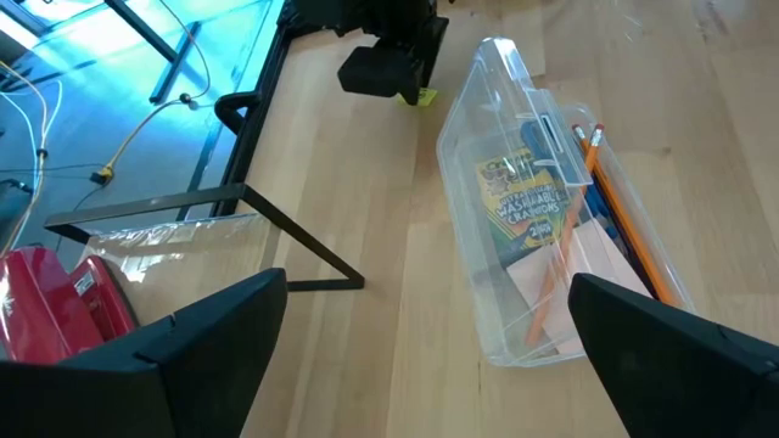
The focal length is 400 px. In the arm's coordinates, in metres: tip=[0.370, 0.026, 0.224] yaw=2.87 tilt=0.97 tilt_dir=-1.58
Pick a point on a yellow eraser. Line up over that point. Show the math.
Yellow eraser: pixel (429, 93)
Where the gripper would land: (516, 406)
Offset right in the picture ~ -0.045 m
Offset up in the picture ~ 0.347 m
Picture right, in the arm's axes = (cos(yaw), sin(yaw)) = (cos(2.87), sin(2.87)) = (-0.963, 0.268)
Picture up, in the arm's axes = (-sin(yaw), cos(yaw)) = (-0.268, -0.963)
Move = offset right * picture right + offset up * picture up = -0.045 * (-0.963, 0.268) + 0.347 * (-0.268, -0.963) = (-0.050, -0.346) m
New position = tip + move = (0.370, 0.026) + (-0.050, -0.346) = (0.320, -0.320) m
Length of the move = sqrt((-0.050)**2 + (-0.346)**2) = 0.350 m
Already lined up (within 0.02 m)? 0.350 >= 0.02, so no
